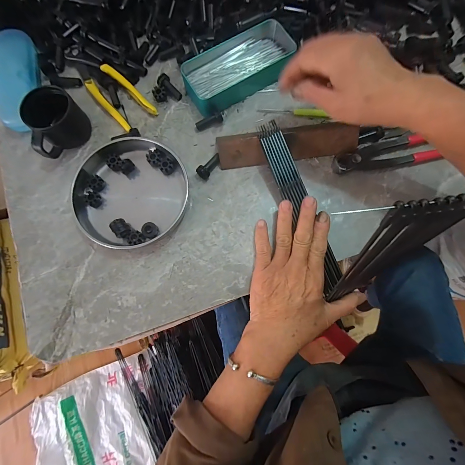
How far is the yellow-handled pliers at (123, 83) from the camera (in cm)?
35.0
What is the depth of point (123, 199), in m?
0.31
